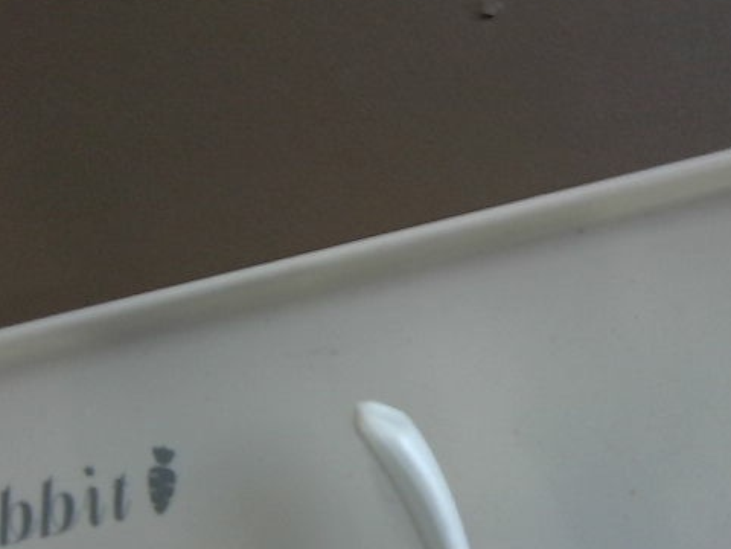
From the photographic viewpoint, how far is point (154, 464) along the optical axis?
157 millimetres

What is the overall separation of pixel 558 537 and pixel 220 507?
0.074m

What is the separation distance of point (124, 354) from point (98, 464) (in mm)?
25

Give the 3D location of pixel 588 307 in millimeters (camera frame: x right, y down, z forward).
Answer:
(47, 7, 146)

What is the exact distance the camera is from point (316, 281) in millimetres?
152

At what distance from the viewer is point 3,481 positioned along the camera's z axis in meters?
0.162

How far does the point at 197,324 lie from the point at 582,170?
3.54 inches

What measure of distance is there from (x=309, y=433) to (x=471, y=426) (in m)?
0.035

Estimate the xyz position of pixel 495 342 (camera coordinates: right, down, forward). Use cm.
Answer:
(2.8, 1.5, 14.9)

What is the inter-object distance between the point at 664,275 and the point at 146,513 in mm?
124

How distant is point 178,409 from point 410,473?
0.053 m

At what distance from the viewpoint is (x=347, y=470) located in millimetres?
153

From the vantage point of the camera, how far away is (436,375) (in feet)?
0.493

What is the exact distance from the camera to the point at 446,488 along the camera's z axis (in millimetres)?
149

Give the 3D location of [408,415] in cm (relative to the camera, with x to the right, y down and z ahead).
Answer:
(0.9, 3.0, 15.1)

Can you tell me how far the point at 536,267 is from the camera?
14.7cm

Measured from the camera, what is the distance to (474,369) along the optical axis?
0.490 ft

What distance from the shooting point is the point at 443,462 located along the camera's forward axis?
0.150 metres
